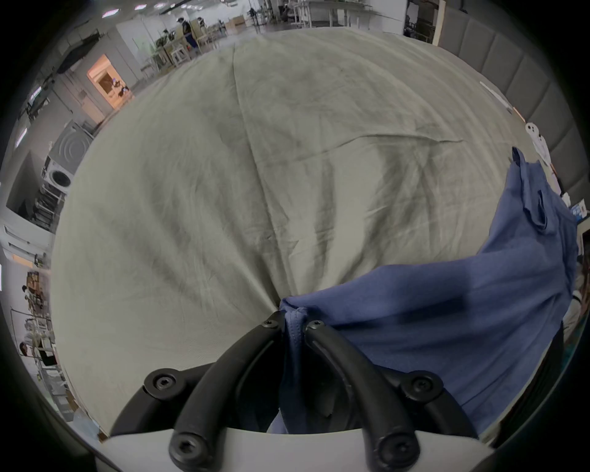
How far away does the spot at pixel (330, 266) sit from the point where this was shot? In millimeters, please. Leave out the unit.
92
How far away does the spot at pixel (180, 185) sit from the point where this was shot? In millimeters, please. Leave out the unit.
119
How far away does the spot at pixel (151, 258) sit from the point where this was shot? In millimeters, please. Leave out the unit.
103
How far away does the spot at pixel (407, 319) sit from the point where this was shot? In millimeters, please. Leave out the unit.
89
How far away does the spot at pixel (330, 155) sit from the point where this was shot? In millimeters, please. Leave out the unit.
111
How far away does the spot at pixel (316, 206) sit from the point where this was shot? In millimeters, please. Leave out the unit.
101
